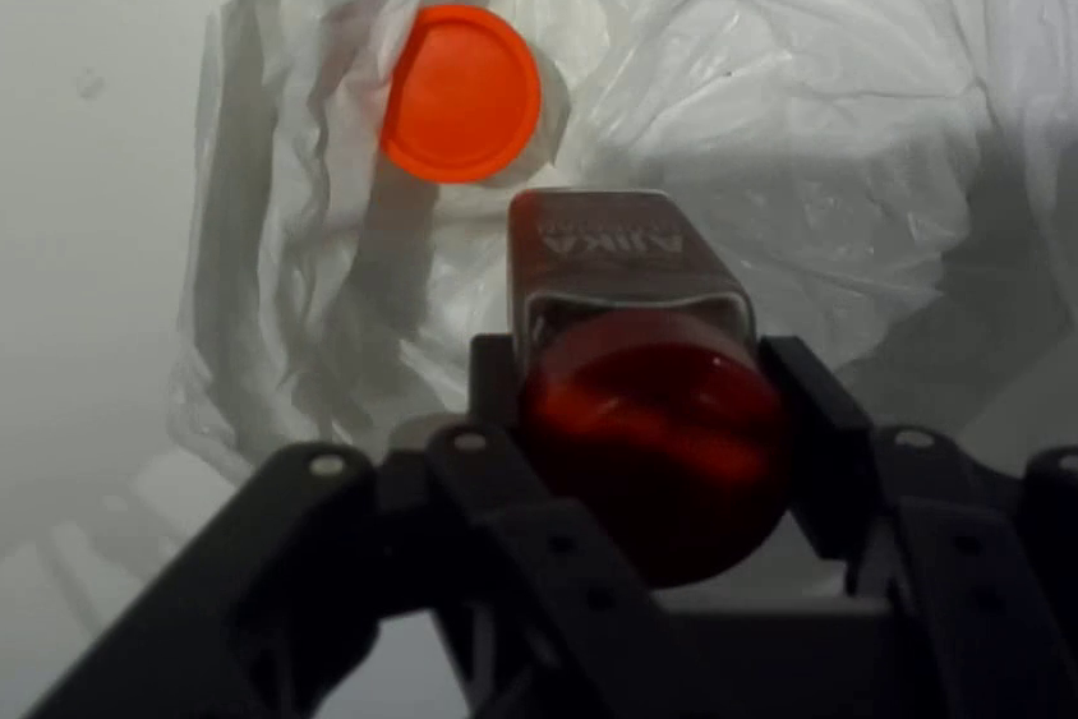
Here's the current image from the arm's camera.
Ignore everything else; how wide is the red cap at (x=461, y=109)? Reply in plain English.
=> Looks like 4.2 cm.
